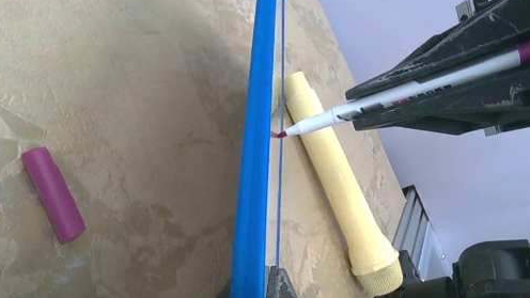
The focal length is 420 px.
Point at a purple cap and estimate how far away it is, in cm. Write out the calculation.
Position in the image: (59, 204)
Edge pixels: (32, 148), (74, 237)
Apparent size = √((74 - 32)² + (237 - 148)²) = 98 px
Real size ≈ 4.2 cm
Depth = focal length × real size / apparent size = 420 × 4.2 / 98 = 18.0 cm
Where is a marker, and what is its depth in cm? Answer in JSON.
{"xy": [525, 52], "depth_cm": 19.0}
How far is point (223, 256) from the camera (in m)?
0.27
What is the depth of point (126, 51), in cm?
25.1
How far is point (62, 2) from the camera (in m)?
0.22
